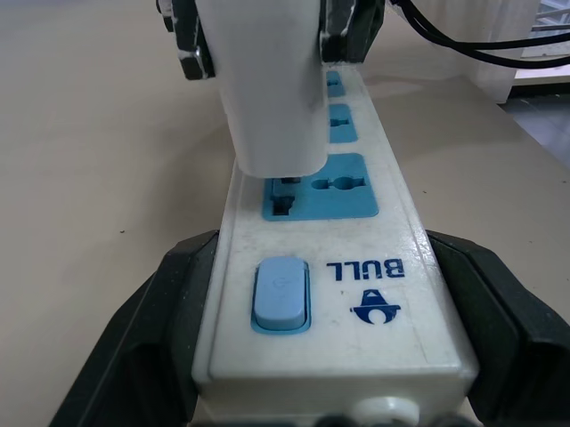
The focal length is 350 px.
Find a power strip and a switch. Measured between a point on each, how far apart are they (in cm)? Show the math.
Power strip: pixel (369, 359), depth ≈ 6.7 cm
Switch: pixel (280, 302), depth ≈ 7.4 cm
Gap in the image plane ≈ 2.0 cm
Depth gap = 7.4 - 6.7 = 0.7 cm
Total distance = √(gap in the image plane² + depth gap²) = √(2.0² + 0.7²) = 2.1 cm
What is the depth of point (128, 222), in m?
0.15
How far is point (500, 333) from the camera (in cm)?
6.2
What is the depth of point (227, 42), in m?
0.06
